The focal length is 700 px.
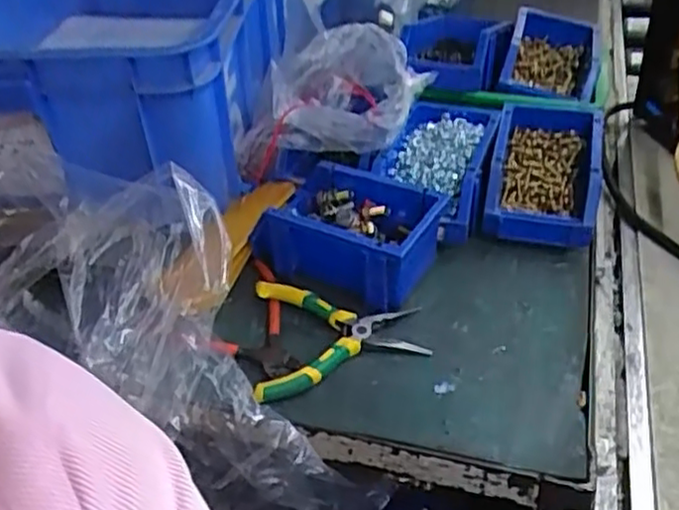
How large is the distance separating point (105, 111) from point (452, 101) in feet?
1.230

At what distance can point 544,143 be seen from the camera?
0.728 meters

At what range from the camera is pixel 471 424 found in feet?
1.691

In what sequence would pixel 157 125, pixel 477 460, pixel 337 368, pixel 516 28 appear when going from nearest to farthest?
1. pixel 477 460
2. pixel 337 368
3. pixel 157 125
4. pixel 516 28

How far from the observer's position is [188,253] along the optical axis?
588 mm

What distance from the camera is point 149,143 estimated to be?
25.14 inches

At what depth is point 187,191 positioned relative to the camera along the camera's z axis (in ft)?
1.823

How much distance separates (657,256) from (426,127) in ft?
0.857

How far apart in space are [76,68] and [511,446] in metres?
0.456

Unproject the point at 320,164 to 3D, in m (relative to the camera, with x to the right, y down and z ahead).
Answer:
(-0.018, -0.087, 0.667)

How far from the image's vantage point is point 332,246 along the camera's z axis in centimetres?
59.9

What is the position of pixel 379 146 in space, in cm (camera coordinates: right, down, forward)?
(3.8, -10.4, 66.9)

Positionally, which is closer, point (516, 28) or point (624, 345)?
point (624, 345)

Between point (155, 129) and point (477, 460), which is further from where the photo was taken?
point (155, 129)

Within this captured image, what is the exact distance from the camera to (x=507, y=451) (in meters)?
0.489

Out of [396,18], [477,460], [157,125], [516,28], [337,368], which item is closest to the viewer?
[477,460]

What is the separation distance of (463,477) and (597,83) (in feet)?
1.664

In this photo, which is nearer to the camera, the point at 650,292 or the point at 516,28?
the point at 650,292

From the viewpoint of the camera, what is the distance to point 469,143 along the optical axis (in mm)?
683

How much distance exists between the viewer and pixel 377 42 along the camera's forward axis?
0.665 metres

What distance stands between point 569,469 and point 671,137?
1.778 feet

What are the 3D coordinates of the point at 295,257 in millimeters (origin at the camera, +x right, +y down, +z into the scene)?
(-40, 2, 636)

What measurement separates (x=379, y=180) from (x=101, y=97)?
256 millimetres
